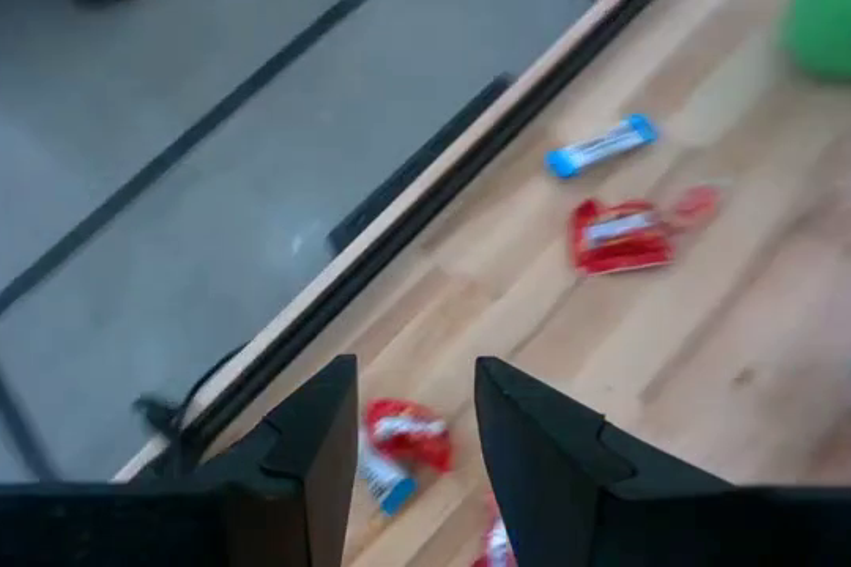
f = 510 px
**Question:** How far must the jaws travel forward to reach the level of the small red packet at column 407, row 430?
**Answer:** about 23.4 cm

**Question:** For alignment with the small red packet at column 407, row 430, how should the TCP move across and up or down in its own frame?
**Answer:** 1.6 cm to the right, 18.0 cm down

